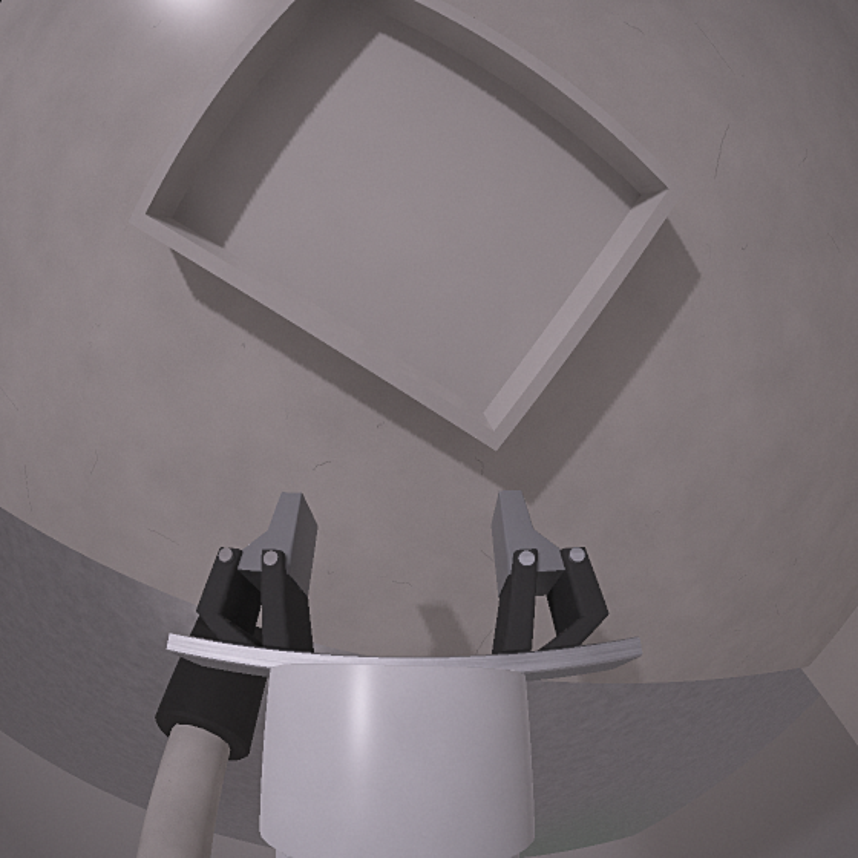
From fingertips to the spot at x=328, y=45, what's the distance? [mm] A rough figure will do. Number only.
191
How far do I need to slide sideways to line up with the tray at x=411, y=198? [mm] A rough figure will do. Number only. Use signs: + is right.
3
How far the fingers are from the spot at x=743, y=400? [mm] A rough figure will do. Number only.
204
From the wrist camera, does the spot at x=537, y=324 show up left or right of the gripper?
right
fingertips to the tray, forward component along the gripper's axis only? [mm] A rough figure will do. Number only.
97
